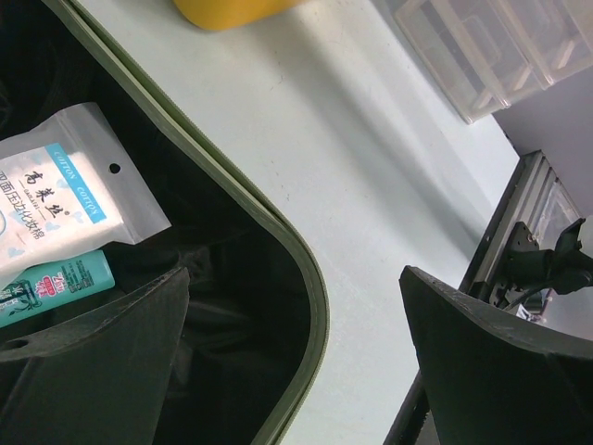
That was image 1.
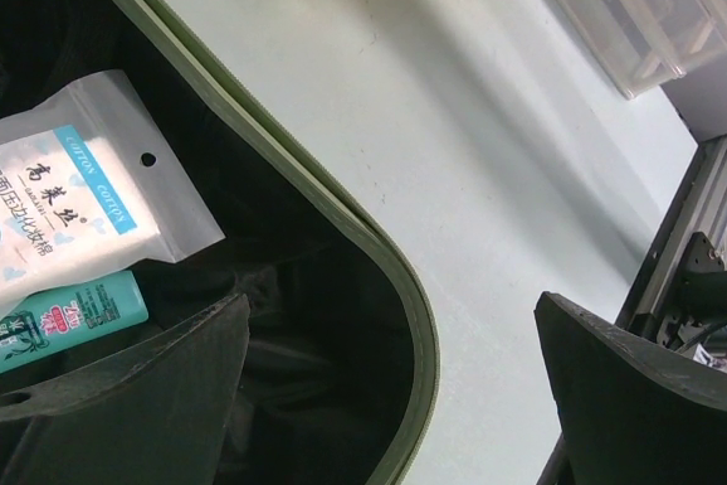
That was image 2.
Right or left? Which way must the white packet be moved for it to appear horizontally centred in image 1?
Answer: Right
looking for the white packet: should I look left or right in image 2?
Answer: Left
